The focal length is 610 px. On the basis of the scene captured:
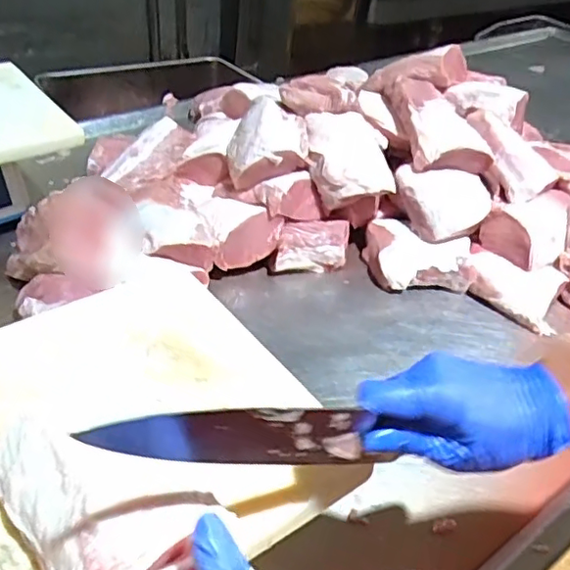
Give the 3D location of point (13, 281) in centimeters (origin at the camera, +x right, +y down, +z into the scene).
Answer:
(-39.4, -0.5, 87.8)

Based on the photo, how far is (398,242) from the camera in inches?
37.39

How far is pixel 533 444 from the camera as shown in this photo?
37.8 centimetres

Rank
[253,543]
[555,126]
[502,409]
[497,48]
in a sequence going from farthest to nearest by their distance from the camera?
[497,48] → [555,126] → [253,543] → [502,409]

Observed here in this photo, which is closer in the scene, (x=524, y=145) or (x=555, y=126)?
(x=524, y=145)

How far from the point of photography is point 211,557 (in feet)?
0.980

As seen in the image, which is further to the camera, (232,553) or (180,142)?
(180,142)

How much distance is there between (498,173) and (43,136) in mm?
708

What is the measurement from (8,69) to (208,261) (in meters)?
0.545

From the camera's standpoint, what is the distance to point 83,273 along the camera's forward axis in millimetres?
812

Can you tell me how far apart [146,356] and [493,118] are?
2.521 feet

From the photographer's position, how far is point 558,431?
0.380 meters

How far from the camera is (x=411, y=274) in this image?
0.914 m

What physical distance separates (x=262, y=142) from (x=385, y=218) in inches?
9.86

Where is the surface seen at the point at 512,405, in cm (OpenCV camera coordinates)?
(14.3, 7.6, 37.9)

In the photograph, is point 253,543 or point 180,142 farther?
point 180,142

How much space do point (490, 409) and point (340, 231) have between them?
1.953 ft

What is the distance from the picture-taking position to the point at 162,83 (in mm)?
2241

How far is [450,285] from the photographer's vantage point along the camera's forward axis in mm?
925

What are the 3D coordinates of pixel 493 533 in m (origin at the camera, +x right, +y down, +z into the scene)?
(0.214, 0.255, 0.622)

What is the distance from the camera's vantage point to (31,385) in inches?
19.86

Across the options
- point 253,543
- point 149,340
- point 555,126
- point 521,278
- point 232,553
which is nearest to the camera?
point 232,553

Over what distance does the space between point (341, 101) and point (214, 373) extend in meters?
0.559
